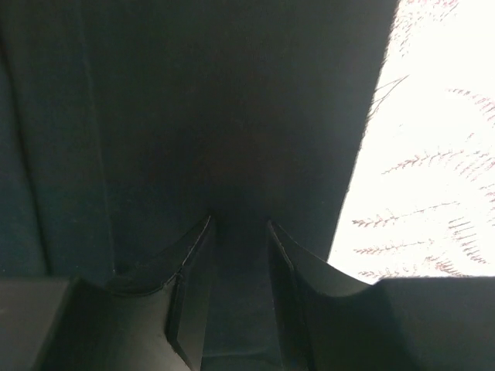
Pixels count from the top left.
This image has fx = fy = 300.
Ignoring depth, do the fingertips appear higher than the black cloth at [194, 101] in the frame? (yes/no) No.
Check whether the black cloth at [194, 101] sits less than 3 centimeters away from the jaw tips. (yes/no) No.
